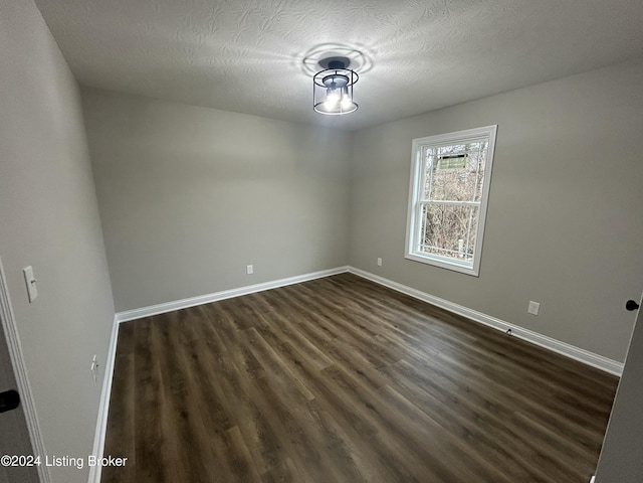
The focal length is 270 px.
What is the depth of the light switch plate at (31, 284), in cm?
91.2
